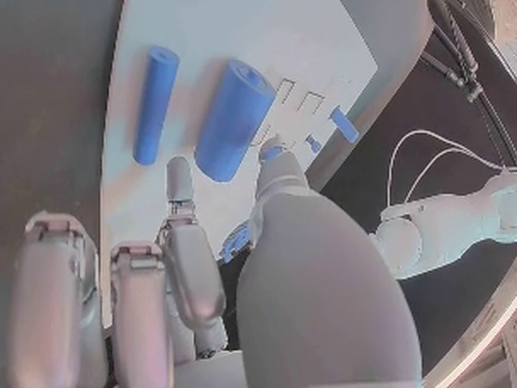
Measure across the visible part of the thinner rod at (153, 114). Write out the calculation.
True span: about 5.0 cm
Endpoints: (144, 164), (165, 48)
Apparent span = sqrt((165 - 144)^2 + (164 - 48)^2) = 118 px
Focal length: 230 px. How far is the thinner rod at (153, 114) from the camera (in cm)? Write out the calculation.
Distance from the camera = focal length * true span / apparent span = 230 * 5.0 / 118 = 9.7 cm
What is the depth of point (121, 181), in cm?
13.8
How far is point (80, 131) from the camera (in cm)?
9.9
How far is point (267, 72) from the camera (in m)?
0.157
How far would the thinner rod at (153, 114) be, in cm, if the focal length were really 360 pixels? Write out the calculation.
Distance from the camera = focal length * true span / apparent span = 360 * 5.0 / 118 = 15.3 cm
